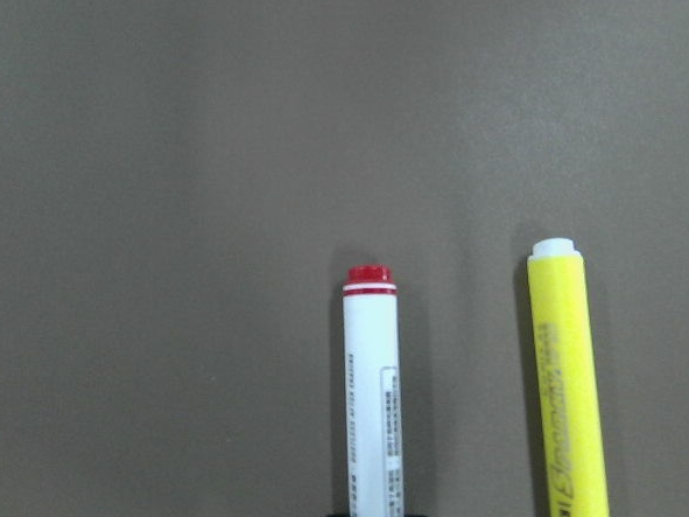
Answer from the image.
**Which is farther from the spot the photo was taken from, the spot at x=386, y=494 or the spot at x=602, y=218?**
the spot at x=602, y=218

**What distance separates the spot at x=224, y=482 from the spot at x=602, y=218? (in metres)**
approx. 0.142 meters

**What is the true 3D distance from the spot at x=386, y=494 to the spot at x=381, y=193? (in metres)**
approx. 0.089 meters

